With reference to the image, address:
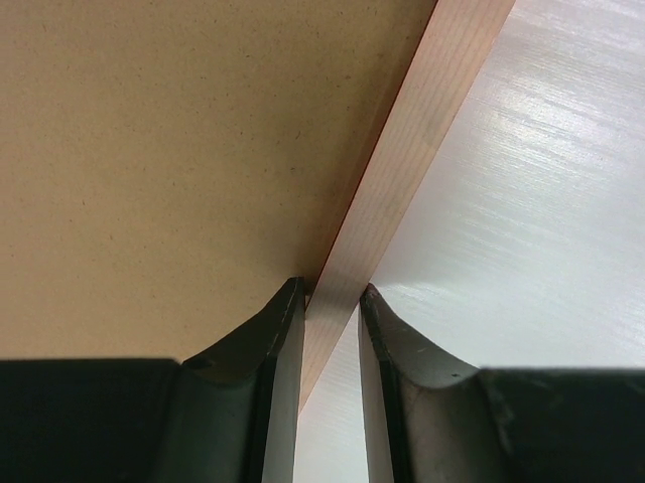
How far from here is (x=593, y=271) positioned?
5.06 inches

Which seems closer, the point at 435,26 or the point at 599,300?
the point at 435,26

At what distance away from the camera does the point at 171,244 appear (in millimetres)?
147

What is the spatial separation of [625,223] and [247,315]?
5.23 inches

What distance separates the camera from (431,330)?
6.07 inches

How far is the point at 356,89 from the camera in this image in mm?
114

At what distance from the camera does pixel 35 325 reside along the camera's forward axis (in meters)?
0.177

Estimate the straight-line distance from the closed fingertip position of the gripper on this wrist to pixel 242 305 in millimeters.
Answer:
35

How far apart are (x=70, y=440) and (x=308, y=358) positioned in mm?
122

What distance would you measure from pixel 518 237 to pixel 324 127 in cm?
7.3

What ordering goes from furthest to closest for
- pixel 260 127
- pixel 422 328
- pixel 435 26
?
1. pixel 422 328
2. pixel 260 127
3. pixel 435 26

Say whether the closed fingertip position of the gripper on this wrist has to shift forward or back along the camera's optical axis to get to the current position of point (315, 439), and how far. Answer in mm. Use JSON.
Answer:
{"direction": "forward", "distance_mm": 47}

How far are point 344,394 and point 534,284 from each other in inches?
3.78

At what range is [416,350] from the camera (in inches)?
3.24

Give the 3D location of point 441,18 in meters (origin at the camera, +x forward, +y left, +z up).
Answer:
(0.097, -0.028, 0.055)

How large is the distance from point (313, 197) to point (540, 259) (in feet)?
0.258

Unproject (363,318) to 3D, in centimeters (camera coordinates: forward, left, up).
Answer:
(11.8, -1.1, -2.3)

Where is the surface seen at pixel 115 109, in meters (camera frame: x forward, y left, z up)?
(0.128, 0.069, 0.044)

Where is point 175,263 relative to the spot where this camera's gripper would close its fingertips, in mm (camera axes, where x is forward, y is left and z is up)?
(1, 59, 11)

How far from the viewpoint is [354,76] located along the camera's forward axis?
0.370 feet

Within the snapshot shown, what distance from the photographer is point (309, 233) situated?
0.137 meters

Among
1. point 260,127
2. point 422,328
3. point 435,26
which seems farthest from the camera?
point 422,328

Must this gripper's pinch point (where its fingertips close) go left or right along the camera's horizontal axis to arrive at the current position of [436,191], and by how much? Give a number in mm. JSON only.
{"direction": "right", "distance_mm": 34}

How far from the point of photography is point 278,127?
12.2 centimetres

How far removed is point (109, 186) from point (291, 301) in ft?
0.263

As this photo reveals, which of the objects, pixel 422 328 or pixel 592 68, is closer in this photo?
pixel 592 68
